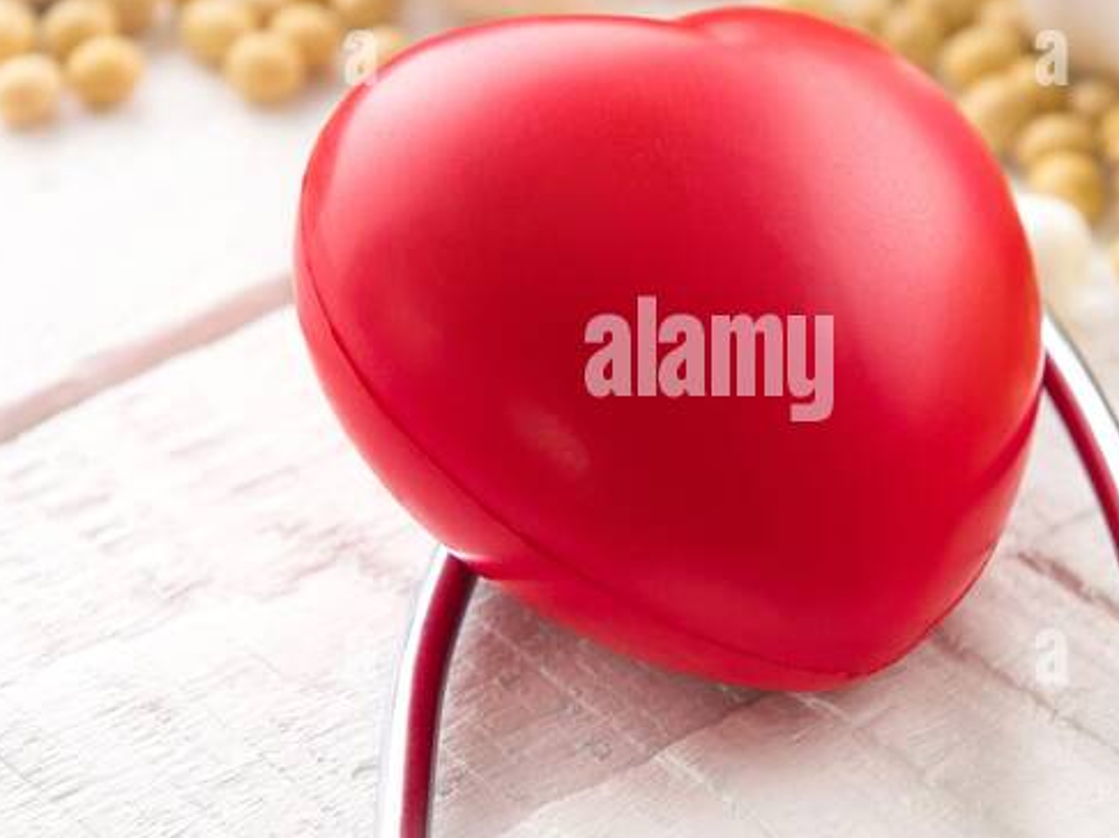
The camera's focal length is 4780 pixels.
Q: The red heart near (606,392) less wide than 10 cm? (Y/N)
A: Y
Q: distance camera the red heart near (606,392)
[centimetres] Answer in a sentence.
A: The red heart near (606,392) sits 40.1 cm from the camera.
